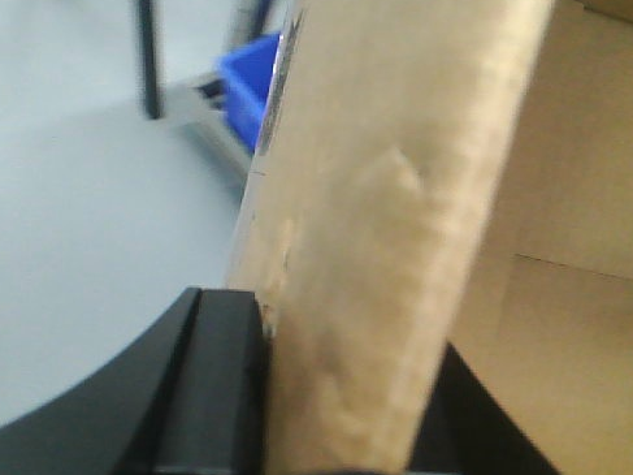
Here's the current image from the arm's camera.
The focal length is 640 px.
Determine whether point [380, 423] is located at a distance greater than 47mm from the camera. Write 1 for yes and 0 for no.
1
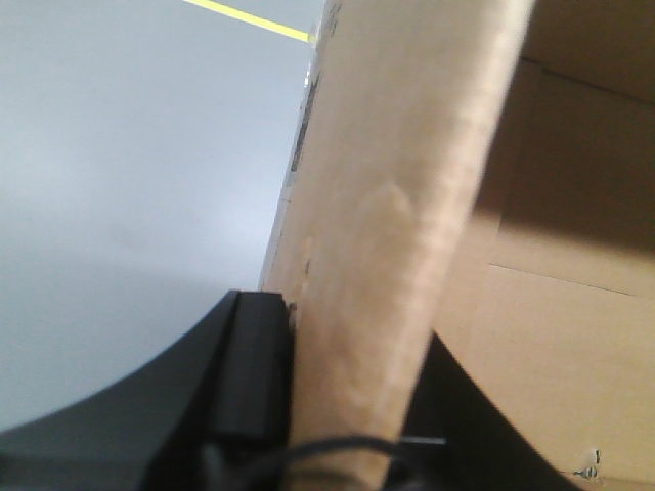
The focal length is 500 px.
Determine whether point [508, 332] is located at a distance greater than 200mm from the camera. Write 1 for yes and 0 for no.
1
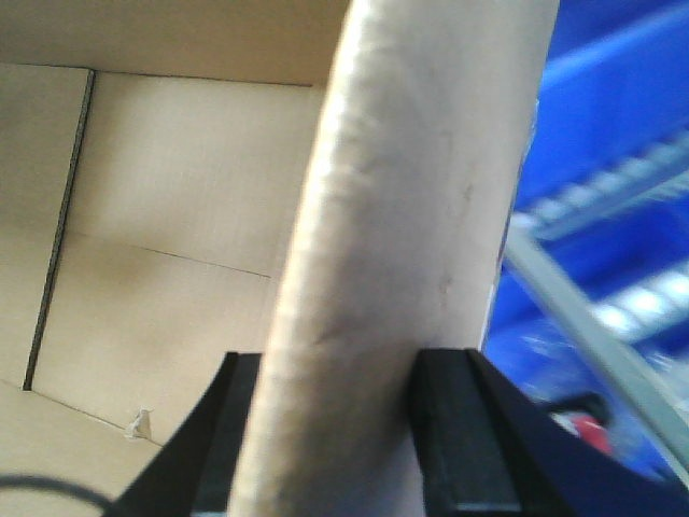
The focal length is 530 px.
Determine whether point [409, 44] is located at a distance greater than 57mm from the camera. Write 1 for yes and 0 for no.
1
